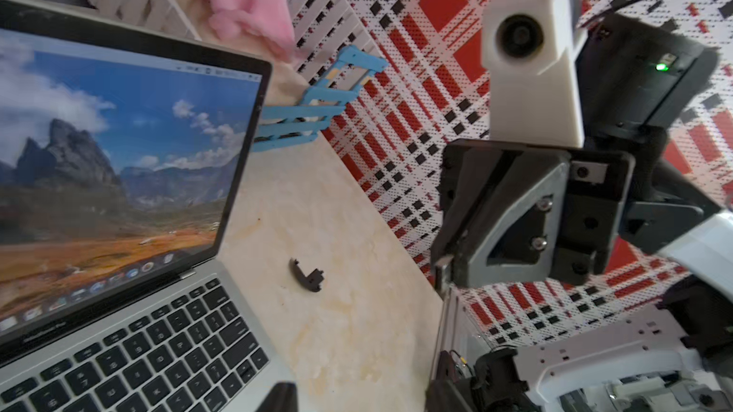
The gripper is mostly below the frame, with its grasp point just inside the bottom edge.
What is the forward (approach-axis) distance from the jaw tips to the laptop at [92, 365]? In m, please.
0.101 metres
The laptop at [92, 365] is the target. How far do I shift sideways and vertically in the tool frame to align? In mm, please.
194 millimetres to the left, 106 millimetres down
